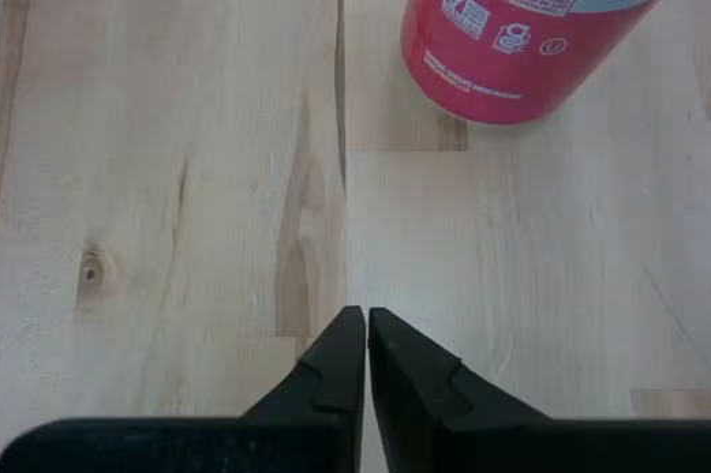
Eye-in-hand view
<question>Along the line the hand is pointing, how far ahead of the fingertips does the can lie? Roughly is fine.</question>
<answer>3 cm.</answer>
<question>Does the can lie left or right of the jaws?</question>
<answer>Right.</answer>
